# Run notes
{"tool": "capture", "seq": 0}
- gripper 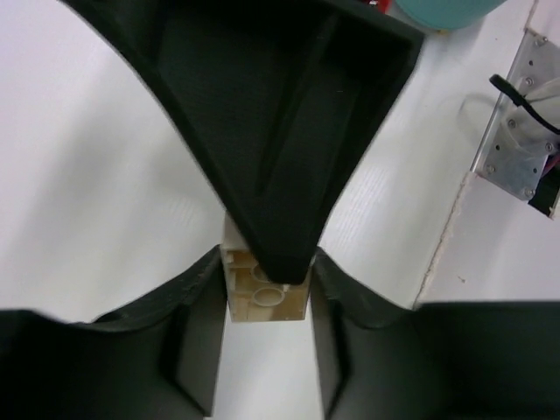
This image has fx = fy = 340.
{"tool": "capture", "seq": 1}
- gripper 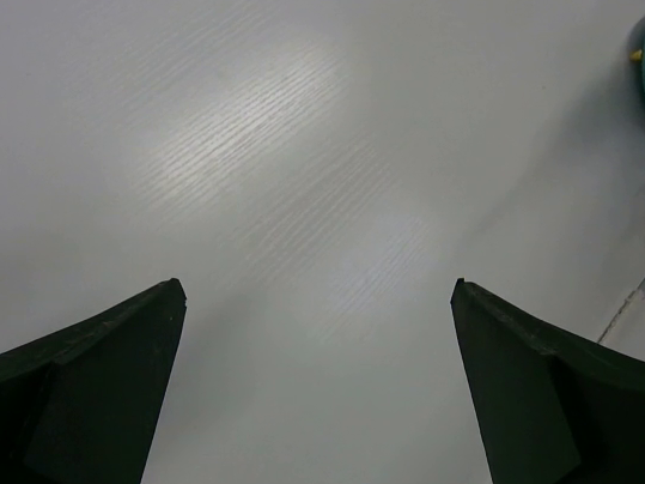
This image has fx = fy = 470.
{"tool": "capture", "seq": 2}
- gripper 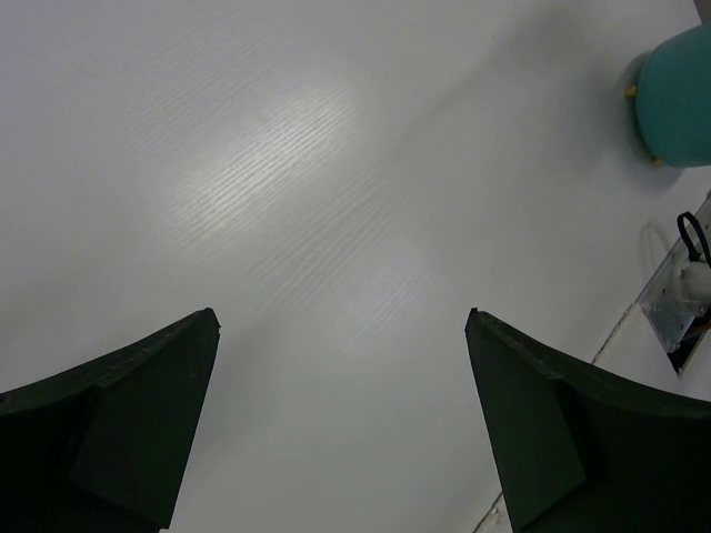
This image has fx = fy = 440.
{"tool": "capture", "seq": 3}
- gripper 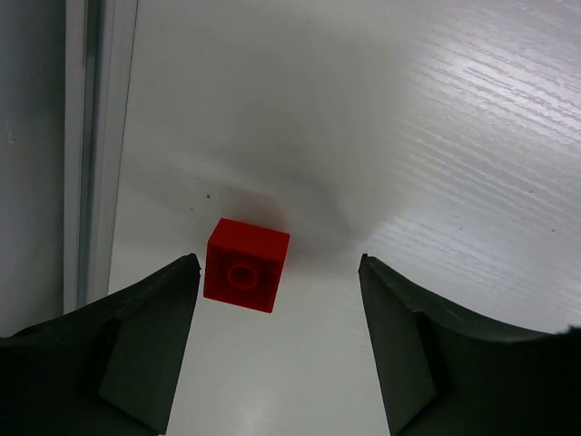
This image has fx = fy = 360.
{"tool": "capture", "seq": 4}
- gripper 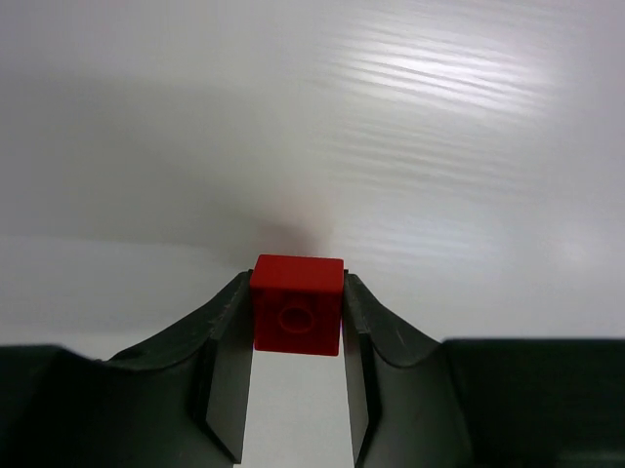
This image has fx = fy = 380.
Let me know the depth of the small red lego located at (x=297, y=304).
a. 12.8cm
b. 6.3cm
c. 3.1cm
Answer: a. 12.8cm
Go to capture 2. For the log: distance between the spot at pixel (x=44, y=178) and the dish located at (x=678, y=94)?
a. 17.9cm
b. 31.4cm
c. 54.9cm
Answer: c. 54.9cm
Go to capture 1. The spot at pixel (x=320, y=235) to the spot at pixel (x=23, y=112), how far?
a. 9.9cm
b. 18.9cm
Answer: b. 18.9cm
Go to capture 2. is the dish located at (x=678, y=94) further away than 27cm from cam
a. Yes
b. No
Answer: a. Yes
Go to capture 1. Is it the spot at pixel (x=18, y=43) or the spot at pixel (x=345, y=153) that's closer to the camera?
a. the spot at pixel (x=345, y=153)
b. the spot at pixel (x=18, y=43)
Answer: b. the spot at pixel (x=18, y=43)
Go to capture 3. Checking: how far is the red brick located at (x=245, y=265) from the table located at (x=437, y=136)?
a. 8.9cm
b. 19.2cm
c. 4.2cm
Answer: a. 8.9cm
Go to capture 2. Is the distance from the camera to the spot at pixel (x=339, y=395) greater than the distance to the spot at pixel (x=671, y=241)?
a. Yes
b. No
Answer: b. No
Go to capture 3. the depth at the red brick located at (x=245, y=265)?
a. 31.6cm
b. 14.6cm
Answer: b. 14.6cm
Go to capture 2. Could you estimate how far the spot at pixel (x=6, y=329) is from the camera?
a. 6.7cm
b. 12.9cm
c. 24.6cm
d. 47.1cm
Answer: c. 24.6cm
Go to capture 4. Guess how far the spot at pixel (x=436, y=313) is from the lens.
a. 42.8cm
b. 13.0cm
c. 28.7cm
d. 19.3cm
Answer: d. 19.3cm
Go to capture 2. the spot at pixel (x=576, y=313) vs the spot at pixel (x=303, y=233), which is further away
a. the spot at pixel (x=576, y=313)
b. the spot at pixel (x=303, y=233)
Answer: a. the spot at pixel (x=576, y=313)
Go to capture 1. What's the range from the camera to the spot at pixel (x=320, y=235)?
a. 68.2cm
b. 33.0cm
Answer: b. 33.0cm
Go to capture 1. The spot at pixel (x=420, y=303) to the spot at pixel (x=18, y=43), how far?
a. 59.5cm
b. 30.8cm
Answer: b. 30.8cm
